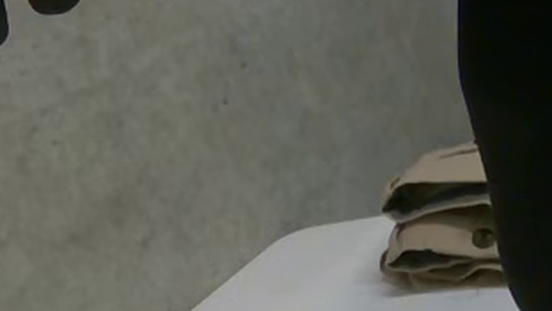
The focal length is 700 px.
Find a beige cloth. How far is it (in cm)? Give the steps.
Location: (442, 239)
Opposite edges: (422, 157), (444, 285)
Apparent size = sqrt((444 - 422)^2 + (285 - 157)^2) = 130 px
Real size ≈ 11.5 cm
Depth = focal length * real size / apparent size = 700 * 11.5 / 130 = 61.9 cm
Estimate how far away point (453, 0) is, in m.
1.46
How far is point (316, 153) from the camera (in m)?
1.10
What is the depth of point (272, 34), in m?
1.06
